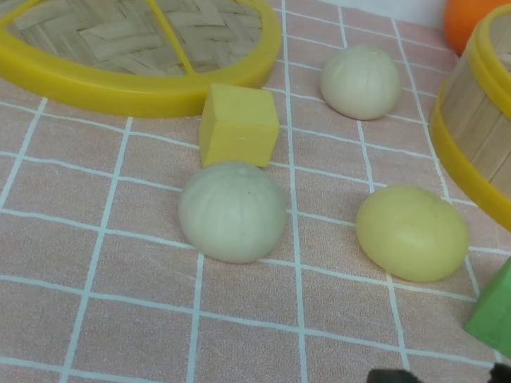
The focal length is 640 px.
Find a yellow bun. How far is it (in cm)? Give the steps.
Position in the image: (412, 233)
Opposite edges: (358, 209), (465, 258)
Size in the image = √((465 - 358)² + (258 - 209)²) = 118 px
True size ≈ 5.8 cm
Distance = focal length × true size / size in the image = 640 × 5.8 / 118 = 31.5 cm
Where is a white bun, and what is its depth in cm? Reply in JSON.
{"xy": [233, 211], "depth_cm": 29.2}
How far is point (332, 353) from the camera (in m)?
0.288
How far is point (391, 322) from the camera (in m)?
0.309
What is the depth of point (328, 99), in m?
0.429
